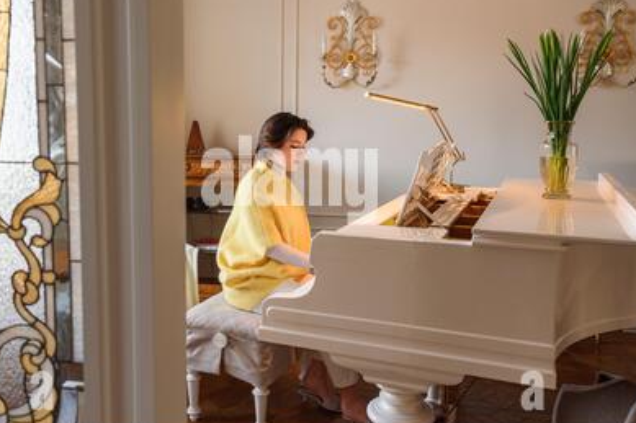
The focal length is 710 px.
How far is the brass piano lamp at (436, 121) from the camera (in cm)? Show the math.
Opposite edges: (368, 91), (462, 160)
Physical span ≈ 45.2 cm
Apparent span = √((462 - 368)² + (160 - 91)²) = 117 px
Distance from the camera = focal length · physical span / apparent span = 710 · 45.2 / 117 = 274.3 cm
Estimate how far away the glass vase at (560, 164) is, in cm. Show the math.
Opposite edges: (558, 121), (558, 198)
Physical span ≈ 26.0 cm
Apparent span = 198 - 121 = 77 px
Distance from the camera = focal length · physical span / apparent span = 710 · 26.0 / 77 = 239.7 cm
